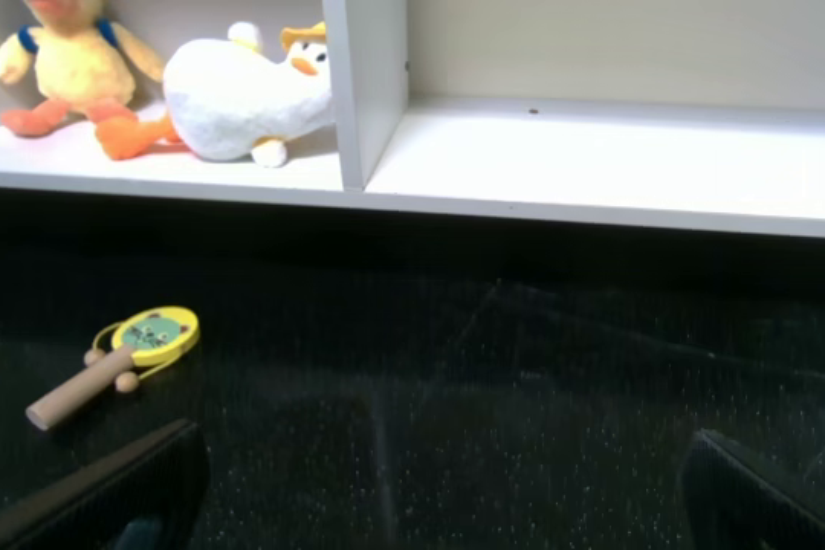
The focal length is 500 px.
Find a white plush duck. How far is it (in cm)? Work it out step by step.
Location: (249, 104)
Edges: (216, 40), (216, 159)
Apparent span = 159 - 40 = 119 px
True span ~ 7.5 cm
Distance from the camera = focal length * true span / apparent span = 500 * 7.5 / 119 = 31.5 cm
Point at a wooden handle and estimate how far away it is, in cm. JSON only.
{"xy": [61, 402], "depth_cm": 27.0}
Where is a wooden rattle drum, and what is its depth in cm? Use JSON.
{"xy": [153, 338], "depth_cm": 31.5}
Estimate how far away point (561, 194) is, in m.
0.308
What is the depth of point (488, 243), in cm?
42.6
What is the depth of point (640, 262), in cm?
40.6
